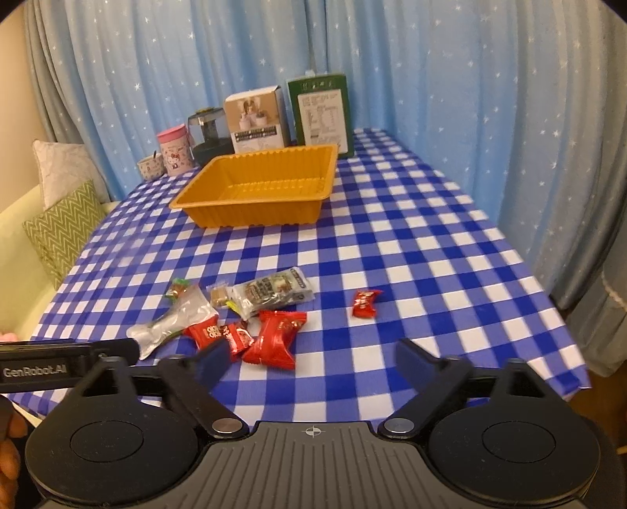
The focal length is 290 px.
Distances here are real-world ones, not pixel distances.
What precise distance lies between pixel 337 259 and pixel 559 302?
1.328 metres

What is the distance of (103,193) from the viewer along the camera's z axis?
1224mm

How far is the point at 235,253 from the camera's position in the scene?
0.428 metres

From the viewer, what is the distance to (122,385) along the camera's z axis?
0.064 meters

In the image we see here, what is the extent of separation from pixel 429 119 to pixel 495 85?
279mm

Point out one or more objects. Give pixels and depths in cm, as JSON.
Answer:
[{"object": "lone red candy", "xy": [365, 304], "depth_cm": 30.1}, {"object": "tray", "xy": [183, 202], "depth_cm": 47.2}]

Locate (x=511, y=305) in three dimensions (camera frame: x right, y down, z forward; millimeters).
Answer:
(229, 39, 279)

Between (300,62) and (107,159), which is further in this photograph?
(107,159)

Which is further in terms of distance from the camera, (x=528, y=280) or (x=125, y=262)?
(x=125, y=262)

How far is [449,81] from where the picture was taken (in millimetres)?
700

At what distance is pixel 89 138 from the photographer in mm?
1055

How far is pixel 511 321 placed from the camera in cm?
26.4

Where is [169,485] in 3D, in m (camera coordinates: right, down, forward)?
(-0.025, 0.037, 0.036)

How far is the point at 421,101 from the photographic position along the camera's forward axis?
2.560 ft

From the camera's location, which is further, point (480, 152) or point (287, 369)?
point (480, 152)

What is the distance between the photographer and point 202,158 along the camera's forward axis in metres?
0.741

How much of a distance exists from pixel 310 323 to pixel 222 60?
3.158ft

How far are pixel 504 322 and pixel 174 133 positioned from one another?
870 millimetres
